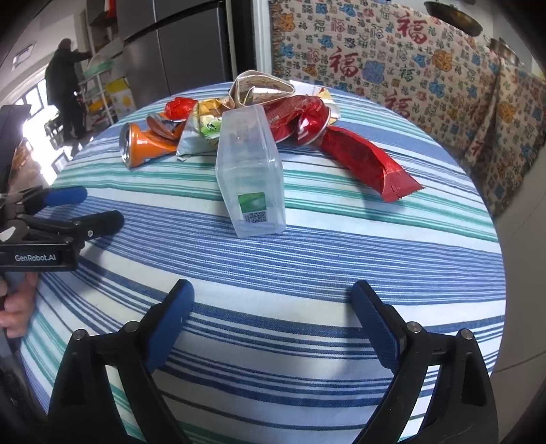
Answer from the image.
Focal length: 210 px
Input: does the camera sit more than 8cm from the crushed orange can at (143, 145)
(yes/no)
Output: Yes.
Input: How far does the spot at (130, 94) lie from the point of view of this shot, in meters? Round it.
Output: 1.05m.
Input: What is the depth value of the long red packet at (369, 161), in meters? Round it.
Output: 0.15m.
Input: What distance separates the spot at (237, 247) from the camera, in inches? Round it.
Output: 5in.
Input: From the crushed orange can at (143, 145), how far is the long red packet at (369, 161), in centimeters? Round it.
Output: 21cm.
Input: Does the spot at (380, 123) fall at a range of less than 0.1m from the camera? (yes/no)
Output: No.
